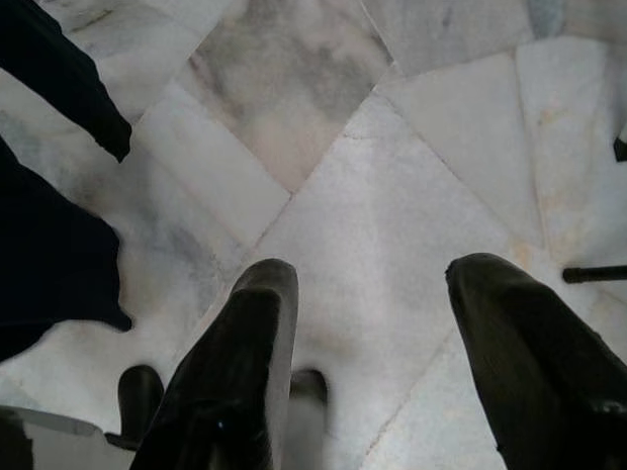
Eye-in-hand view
How far off is the spot at (610, 318) from whoever took this picture in centimetres?
Roughly 59.8 cm.
How far do you reckon the spot at (484, 221) is from the spot at (511, 239) in centimetres?
Roughly 4.7 cm.
If you stretched a string from the spot at (117, 371) straight to the spot at (468, 165), how long would it be in centimetres?
Roughly 61.6 cm.
Can you estimate how far the spot at (420, 55) is from the spot at (610, 318) in centimetres?
Roughly 49.9 cm.
For this image, determine the depth of the spot at (511, 239). In centimetres, please.
Roughly 61.1 cm.
I need to know: is the spot at (484, 221) over 40 cm from the camera?
Yes.
The spot at (468, 165): more than 30 cm from the lens or not?
Yes.
